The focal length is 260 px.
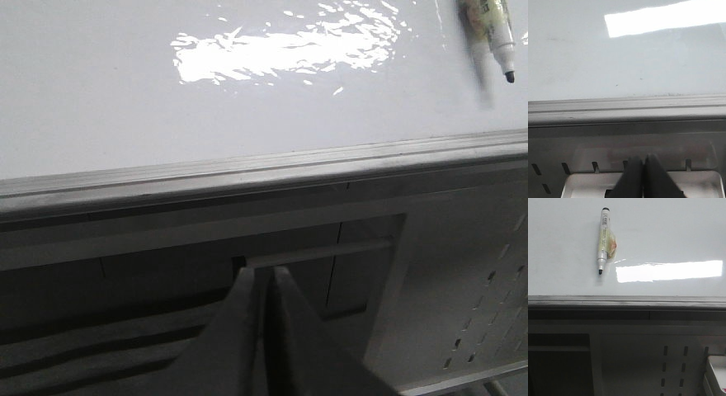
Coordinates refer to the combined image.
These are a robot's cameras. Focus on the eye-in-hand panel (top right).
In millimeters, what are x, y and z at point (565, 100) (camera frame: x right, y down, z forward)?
(-56, 1, 246)

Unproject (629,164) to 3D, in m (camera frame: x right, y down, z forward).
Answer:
(0.001, 0.025, 0.103)

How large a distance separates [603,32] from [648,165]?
179mm

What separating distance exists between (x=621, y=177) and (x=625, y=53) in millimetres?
169

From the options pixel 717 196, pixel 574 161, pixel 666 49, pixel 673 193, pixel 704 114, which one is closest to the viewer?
pixel 673 193

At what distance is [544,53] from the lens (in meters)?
0.258

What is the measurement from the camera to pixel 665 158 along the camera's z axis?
0.342 metres

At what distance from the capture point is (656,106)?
0.229 meters

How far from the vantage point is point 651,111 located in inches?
8.97

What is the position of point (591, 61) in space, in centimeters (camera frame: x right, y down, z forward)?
(-3.2, -3.5, 25.0)

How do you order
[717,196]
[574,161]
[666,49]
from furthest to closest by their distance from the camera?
[574,161], [717,196], [666,49]

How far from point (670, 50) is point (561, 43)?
102 mm

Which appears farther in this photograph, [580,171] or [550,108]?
[580,171]

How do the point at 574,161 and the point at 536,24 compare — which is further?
the point at 574,161

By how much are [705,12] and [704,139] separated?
0.145 m

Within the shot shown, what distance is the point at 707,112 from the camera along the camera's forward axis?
0.221 metres

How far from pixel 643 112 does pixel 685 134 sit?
9.6 centimetres

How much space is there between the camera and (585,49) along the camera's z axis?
0.830 feet

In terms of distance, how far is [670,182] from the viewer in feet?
0.289

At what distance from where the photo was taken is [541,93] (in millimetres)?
252

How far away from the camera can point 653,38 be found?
0.246 m

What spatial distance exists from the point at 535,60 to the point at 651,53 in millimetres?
110

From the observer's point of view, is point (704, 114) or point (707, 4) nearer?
point (704, 114)
